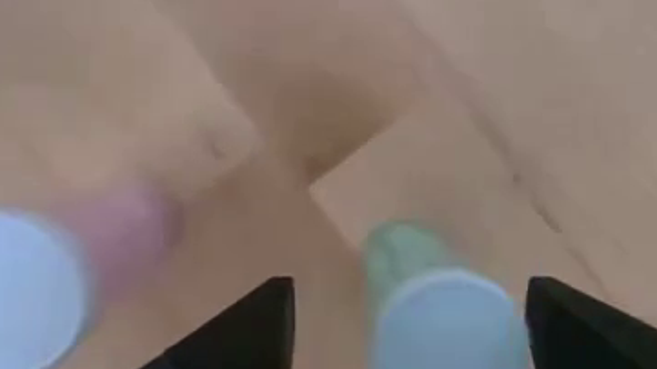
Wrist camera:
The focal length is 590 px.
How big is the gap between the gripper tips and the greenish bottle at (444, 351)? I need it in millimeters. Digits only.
20
